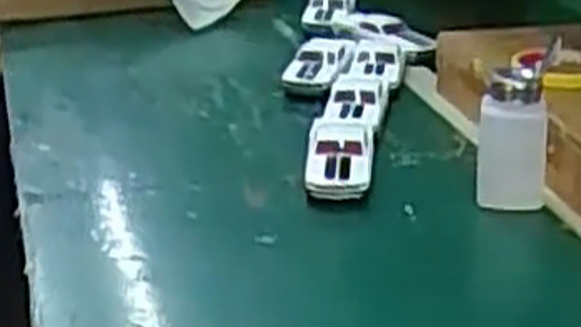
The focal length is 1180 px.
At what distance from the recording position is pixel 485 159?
36.89 inches

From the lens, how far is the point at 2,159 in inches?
41.56

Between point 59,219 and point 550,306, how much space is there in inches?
16.62

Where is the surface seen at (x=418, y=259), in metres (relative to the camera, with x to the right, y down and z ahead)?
(0.098, 0.073, 0.899)

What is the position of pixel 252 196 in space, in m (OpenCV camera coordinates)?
(-0.034, 0.029, 1.046)

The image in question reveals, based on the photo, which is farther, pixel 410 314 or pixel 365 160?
pixel 365 160

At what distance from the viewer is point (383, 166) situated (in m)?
1.055

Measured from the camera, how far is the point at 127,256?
3.115 feet

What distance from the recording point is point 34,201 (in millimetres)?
993

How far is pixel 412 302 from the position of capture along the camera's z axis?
0.824 meters

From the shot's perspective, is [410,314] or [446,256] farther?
[446,256]

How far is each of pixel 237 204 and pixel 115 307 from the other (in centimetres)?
17.8

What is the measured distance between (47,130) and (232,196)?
275mm

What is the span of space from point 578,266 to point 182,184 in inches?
14.03

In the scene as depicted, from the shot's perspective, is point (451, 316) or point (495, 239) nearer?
point (451, 316)

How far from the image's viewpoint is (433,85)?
4.198 ft

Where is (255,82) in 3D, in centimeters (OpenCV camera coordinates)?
(-3.9, -9.1, 133.3)

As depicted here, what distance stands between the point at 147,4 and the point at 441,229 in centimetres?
81.5

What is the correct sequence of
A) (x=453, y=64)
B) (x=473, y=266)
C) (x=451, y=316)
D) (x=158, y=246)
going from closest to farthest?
(x=451, y=316) → (x=473, y=266) → (x=158, y=246) → (x=453, y=64)

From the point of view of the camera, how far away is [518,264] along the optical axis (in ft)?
2.849

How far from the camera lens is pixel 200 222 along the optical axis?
0.969 metres

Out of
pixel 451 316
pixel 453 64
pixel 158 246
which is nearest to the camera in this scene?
pixel 451 316

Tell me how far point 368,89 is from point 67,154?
30.4cm
